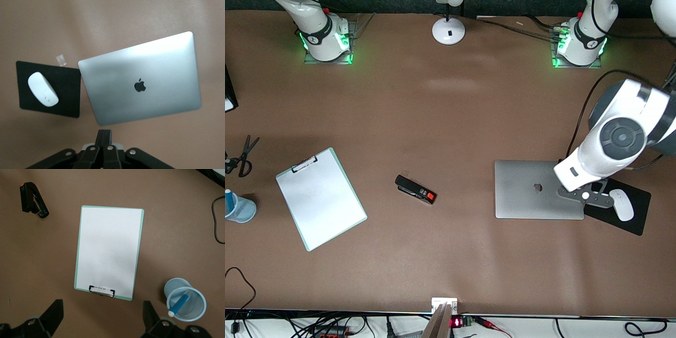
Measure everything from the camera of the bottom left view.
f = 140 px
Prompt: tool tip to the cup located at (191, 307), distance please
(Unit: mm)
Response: 318 mm in a straight line.

